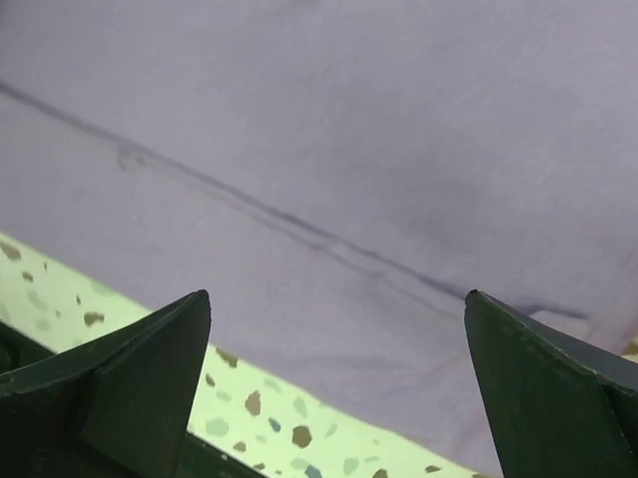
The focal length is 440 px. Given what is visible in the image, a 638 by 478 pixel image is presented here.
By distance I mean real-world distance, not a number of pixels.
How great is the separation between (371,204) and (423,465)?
6.98 inches

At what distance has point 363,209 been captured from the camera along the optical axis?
25.2 cm

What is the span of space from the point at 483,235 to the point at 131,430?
0.20 meters

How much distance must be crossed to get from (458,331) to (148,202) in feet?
0.69

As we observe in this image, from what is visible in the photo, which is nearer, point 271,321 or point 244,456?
point 271,321

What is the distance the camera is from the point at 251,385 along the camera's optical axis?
1.006 feet

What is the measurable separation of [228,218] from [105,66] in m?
0.12

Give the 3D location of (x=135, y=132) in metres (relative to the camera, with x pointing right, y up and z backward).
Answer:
(-0.114, 0.066, -0.281)

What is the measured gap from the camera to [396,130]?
236mm

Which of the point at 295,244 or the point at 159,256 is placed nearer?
the point at 295,244

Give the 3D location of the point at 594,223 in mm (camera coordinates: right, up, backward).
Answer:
(142, 8, -219)

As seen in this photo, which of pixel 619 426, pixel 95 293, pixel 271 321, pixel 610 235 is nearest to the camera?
pixel 619 426

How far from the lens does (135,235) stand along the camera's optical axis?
0.988ft

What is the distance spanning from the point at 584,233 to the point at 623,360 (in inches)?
6.27

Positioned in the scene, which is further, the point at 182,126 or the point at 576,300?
the point at 182,126

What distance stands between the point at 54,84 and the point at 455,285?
27.9cm

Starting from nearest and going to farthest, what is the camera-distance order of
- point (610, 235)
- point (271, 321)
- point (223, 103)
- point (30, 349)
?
point (610, 235) < point (223, 103) < point (271, 321) < point (30, 349)

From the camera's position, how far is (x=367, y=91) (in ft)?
0.77

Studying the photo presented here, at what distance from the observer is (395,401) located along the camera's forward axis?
278 millimetres

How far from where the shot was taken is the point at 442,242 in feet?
0.80

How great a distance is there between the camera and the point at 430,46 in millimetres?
221

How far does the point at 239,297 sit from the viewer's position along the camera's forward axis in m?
0.29

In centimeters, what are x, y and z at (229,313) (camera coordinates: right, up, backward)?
(-5.9, -5.0, -29.6)
